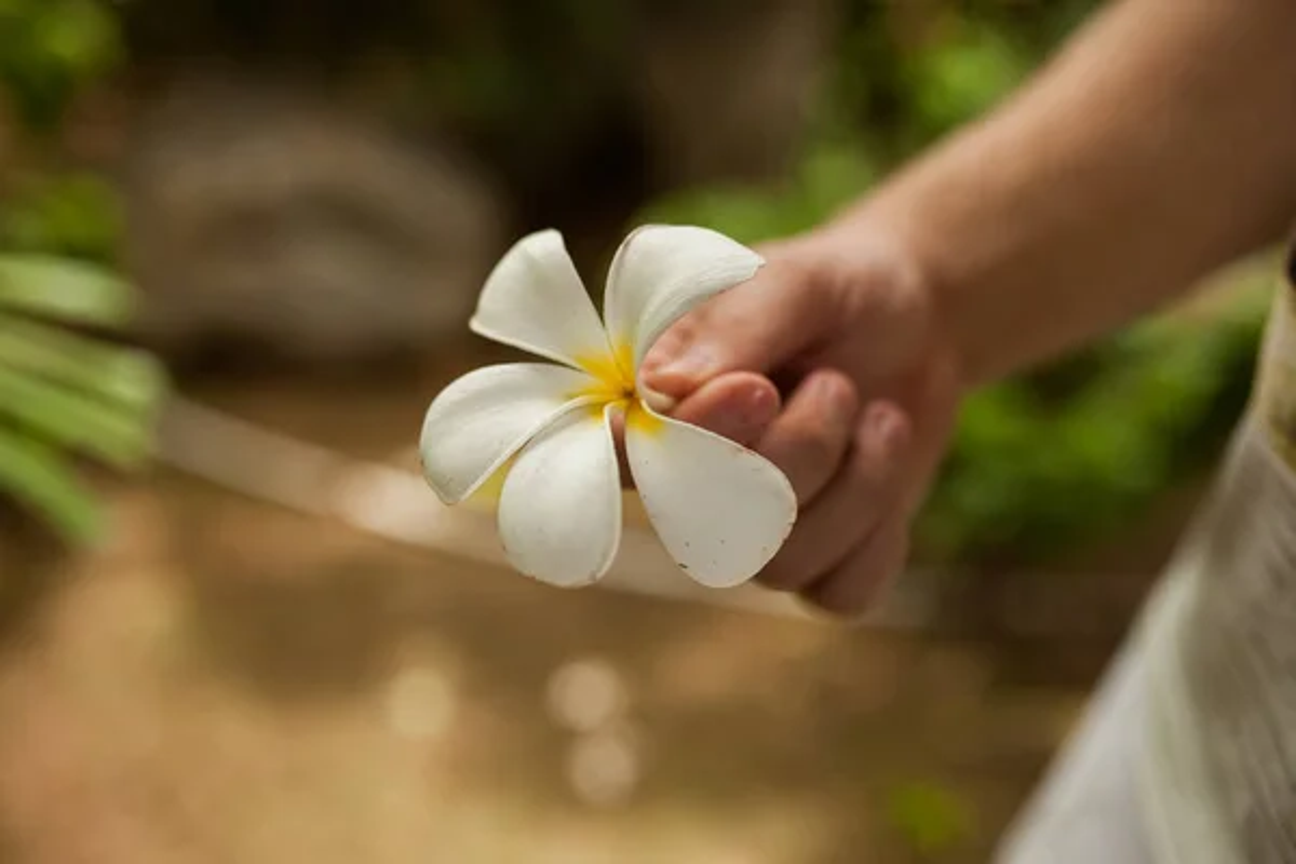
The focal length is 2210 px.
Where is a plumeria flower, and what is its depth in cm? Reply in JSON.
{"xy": [584, 407], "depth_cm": 45.7}
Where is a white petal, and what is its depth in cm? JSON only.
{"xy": [493, 420], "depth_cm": 45.2}
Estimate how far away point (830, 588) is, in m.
0.556
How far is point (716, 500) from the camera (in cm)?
43.6
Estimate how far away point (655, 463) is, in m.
0.443
